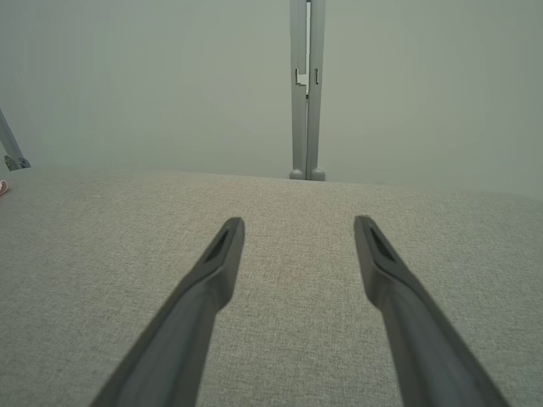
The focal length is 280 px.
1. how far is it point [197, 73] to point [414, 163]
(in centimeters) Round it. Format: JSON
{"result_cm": 59}
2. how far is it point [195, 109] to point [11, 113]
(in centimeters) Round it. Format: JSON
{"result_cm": 65}
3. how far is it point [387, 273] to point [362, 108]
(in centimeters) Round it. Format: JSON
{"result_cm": 65}
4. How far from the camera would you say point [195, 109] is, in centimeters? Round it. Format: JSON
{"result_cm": 75}
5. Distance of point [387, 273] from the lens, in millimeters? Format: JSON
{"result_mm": 77}
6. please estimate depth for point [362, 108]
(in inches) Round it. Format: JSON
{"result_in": 26}
